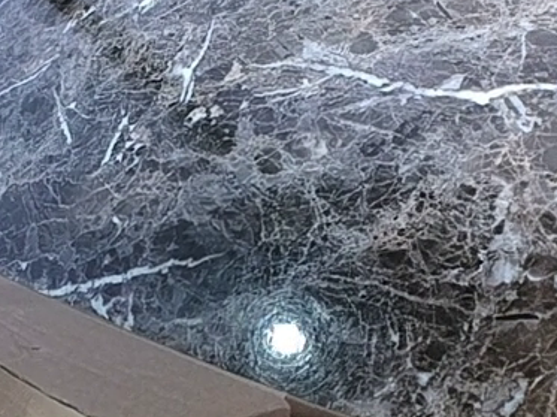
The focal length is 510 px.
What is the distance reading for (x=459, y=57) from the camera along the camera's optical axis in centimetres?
24.1

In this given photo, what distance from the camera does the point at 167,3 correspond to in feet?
1.261

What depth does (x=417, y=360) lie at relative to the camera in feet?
0.638

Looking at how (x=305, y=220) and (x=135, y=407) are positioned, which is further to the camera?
(x=305, y=220)

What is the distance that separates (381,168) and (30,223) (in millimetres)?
264

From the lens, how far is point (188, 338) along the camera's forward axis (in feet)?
0.813

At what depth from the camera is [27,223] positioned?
35.6 centimetres

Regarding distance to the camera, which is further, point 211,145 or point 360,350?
point 211,145

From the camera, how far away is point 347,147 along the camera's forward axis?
251mm

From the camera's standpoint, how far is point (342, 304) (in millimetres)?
219

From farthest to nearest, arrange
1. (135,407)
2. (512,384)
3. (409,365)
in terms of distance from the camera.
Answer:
1. (409,365)
2. (512,384)
3. (135,407)

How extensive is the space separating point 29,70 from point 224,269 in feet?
1.158

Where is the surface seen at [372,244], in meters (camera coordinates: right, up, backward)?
(0.042, -0.016, -0.225)

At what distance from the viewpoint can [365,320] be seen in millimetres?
211

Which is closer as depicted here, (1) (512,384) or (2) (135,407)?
(2) (135,407)

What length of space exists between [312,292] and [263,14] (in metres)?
0.191

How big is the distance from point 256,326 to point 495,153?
0.440 ft

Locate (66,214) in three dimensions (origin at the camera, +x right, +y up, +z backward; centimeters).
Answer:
(-14.8, -0.4, -33.6)

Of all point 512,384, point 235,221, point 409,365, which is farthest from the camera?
point 235,221

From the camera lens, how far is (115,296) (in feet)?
0.928

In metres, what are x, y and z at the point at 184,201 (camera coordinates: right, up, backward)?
(-0.053, 0.004, -0.288)

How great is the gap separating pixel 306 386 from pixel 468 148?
0.412 ft

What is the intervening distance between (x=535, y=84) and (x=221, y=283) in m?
0.180
